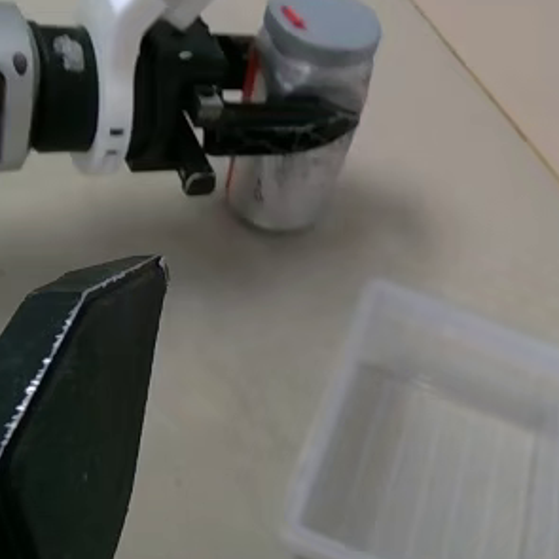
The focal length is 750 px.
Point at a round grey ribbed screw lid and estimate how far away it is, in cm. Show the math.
Pixel: (326, 27)
Opposite edges: (266, 11), (377, 39)
Apparent span = √((377 - 266)² + (39 - 11)²) = 114 px
True span ≈ 4.8 cm
Depth = focal length · true span / apparent span = 750 · 4.8 / 114 = 31.6 cm
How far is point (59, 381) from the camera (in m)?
0.066
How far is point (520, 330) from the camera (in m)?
0.367
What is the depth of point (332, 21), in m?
0.317
